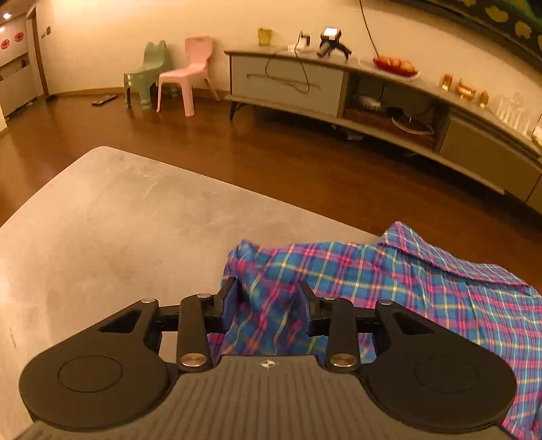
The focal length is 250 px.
Question: How far away from the viewer does the wooden floor at (169, 135) sit?
Answer: 131 centimetres

Question: What distance separates the long grey sideboard at (339, 88) from the camera?
Answer: 97 centimetres

Question: distance camera the green plastic chair at (146, 74)
Answer: 149 centimetres

Question: how far apart the long grey sideboard at (339, 88) and the pink plastic chair at (186, 74)
Answer: 101 centimetres

Question: Estimate how far from the lens the pink plastic chair at (186, 74) is.
Answer: 135 centimetres

Question: How far is the spot at pixel (226, 241) from where the picture was taken?
Answer: 16 centimetres

Question: The spot at pixel (248, 117) — depth?
Answer: 145 centimetres

Question: Is the spot at pixel (200, 168) further back in the scene than the spot at pixel (103, 127)?
Answer: No

